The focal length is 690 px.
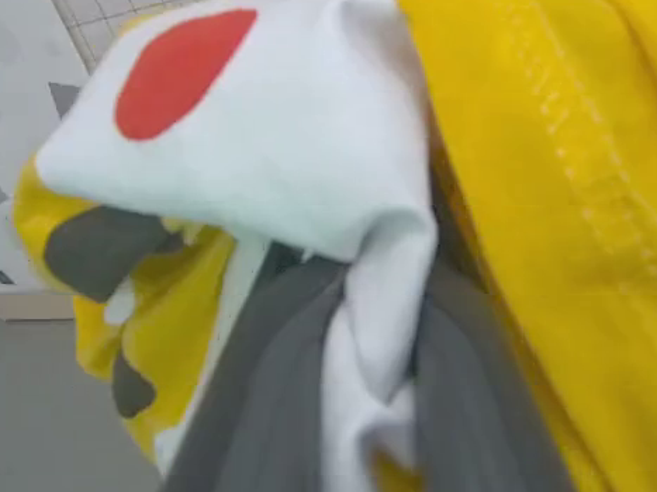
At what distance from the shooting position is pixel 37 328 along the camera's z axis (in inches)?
54.36

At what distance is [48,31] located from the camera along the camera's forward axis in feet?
2.985

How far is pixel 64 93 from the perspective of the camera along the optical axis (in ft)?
3.172

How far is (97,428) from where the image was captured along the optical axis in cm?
109.4

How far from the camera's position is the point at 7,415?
1200 millimetres

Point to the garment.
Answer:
(625,108)
